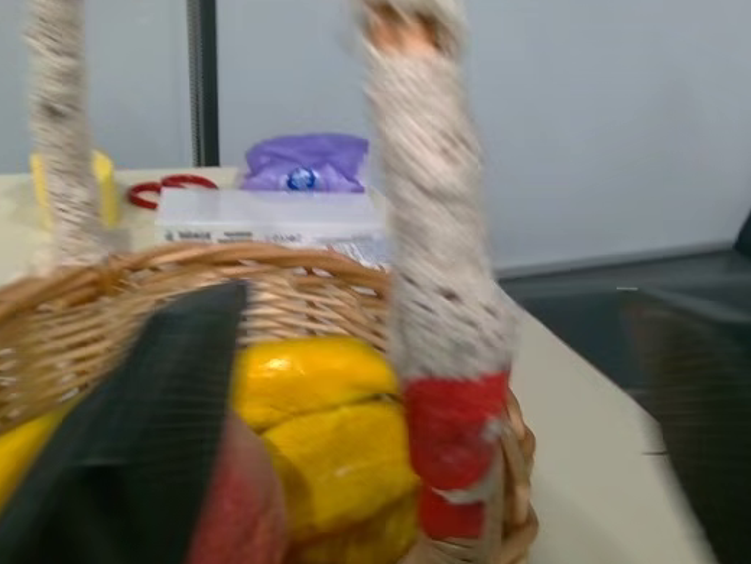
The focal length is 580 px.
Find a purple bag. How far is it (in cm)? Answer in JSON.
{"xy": [322, 162], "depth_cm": 57.1}
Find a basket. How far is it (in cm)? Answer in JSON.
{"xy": [33, 343], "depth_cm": 22.2}
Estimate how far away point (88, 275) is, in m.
0.232
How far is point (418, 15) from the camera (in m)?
0.093
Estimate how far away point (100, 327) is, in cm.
23.3
